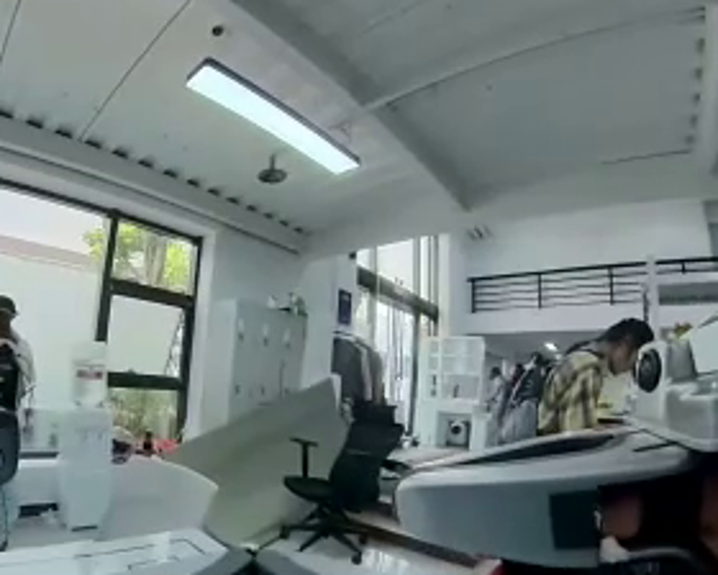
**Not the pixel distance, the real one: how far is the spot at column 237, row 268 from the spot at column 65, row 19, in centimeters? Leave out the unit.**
264.8

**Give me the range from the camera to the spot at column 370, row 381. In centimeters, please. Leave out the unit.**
442.5

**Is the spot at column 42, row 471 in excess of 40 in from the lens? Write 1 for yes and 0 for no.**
1

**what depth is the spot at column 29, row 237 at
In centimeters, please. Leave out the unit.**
241.9

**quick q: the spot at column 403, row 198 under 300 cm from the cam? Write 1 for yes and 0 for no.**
0

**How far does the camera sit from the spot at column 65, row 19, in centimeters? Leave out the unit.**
150.5

